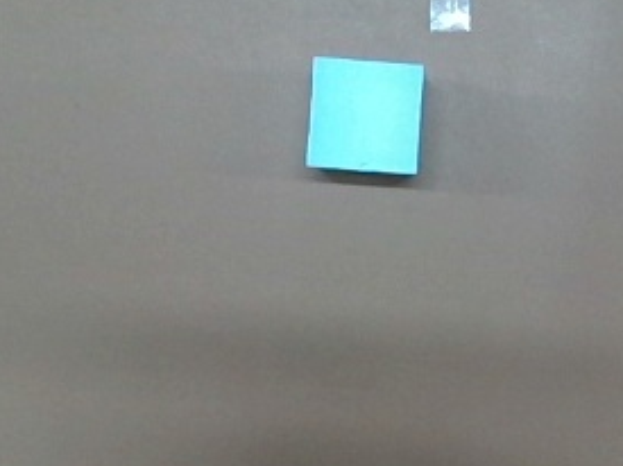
### How wide is the small light sky-blue matte cube, for grasping purposes?
a. 26.9 centimeters
b. 10.0 centimeters
c. 16.4 centimeters
d. 6.1 centimeters
d

### How far does the small light sky-blue matte cube lie from the point of view of this shot?
a. 22.6 centimeters
b. 49.2 centimeters
c. 107.0 centimeters
b

